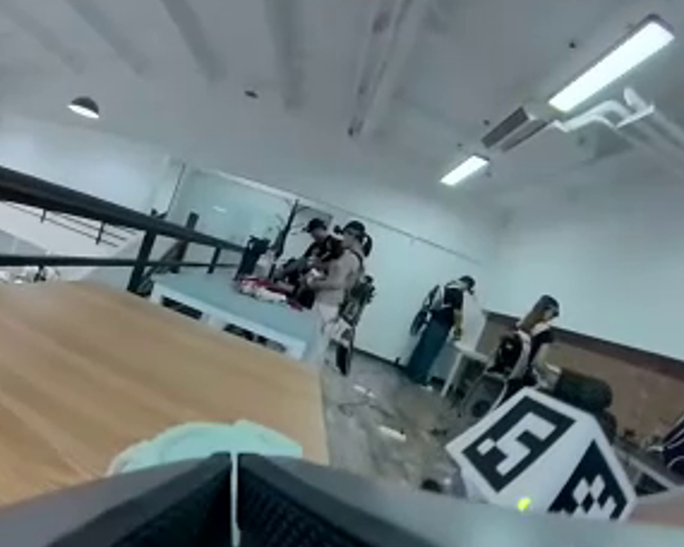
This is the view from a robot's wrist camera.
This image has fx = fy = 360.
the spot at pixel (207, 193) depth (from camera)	5.57 meters
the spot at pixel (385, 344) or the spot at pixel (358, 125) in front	the spot at pixel (358, 125)
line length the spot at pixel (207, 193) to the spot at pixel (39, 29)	3.75 meters
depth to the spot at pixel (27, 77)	4.32 meters
